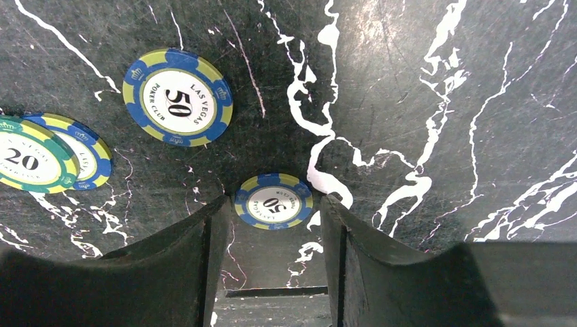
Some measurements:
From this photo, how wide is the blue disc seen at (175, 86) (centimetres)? About 4.0 cm.
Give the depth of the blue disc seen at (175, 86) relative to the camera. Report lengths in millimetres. Its depth is about 107 mm.
